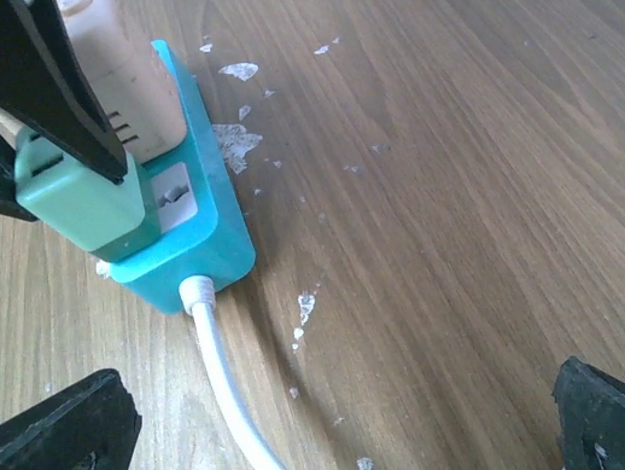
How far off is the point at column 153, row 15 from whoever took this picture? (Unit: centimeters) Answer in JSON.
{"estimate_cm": 35}
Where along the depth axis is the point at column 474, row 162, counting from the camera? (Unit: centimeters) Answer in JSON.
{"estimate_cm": 21}
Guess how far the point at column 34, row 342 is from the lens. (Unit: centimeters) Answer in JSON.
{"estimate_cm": 24}
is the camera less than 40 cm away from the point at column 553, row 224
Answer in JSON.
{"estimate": true}
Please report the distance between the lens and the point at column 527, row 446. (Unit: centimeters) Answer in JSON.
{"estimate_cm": 15}
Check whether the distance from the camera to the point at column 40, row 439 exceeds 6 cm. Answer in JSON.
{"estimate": true}
